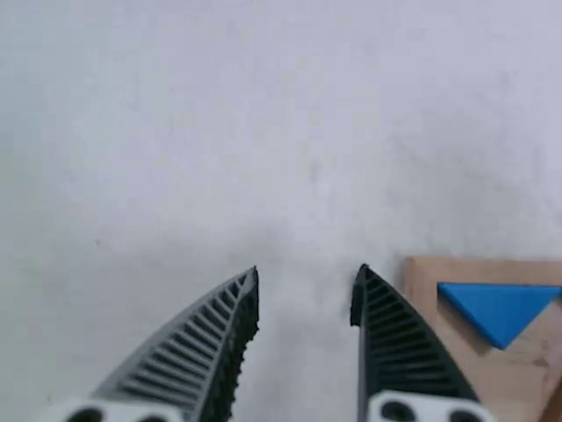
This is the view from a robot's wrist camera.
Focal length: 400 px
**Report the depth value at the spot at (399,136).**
About 0.167 meters

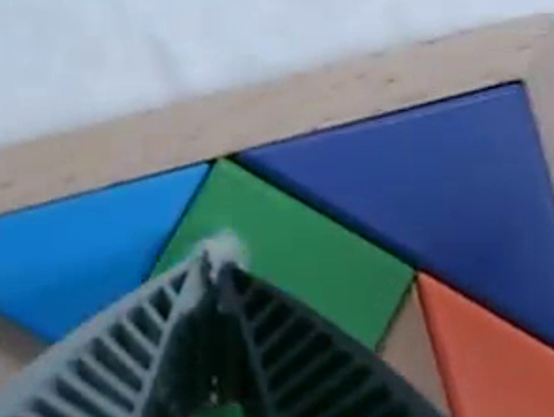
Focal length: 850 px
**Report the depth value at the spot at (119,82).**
About 0.137 meters

